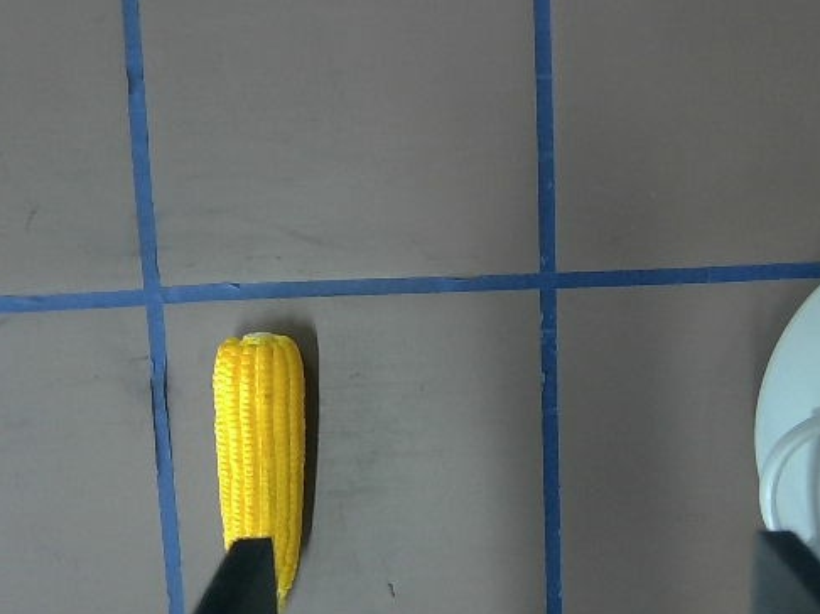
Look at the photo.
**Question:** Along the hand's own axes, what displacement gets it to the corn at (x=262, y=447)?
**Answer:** left 0.115 m / down 0.069 m / forward 0.270 m

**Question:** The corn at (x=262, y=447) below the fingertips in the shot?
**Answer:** no

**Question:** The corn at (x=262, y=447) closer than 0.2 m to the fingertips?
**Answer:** no

